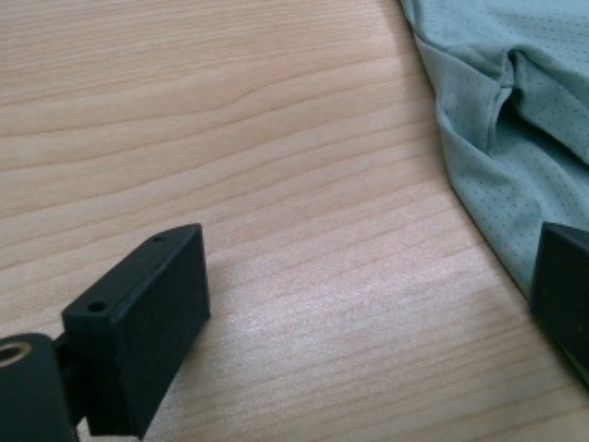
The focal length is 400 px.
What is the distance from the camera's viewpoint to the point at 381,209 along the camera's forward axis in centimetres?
11.5

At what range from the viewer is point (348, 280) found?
0.106 metres

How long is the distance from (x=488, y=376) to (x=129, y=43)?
0.156 metres

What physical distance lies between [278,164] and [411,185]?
0.133ft

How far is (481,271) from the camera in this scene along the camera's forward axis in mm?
106

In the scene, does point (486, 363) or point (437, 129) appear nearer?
point (486, 363)

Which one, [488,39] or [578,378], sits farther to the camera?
[488,39]

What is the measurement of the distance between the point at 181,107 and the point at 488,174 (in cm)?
9.7

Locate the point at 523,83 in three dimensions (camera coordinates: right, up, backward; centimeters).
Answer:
(6.2, 3.7, -10.3)

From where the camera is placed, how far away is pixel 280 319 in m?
0.102

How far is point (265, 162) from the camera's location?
0.123 m

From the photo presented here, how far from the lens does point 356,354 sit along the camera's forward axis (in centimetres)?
9.8

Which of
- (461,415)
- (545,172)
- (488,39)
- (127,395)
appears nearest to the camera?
(127,395)

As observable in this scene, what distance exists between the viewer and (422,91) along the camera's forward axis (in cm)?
13.5

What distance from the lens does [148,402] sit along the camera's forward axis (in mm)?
68

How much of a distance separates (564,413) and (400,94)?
10.4 cm

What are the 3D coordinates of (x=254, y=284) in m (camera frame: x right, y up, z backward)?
(-0.010, -0.017, -0.106)
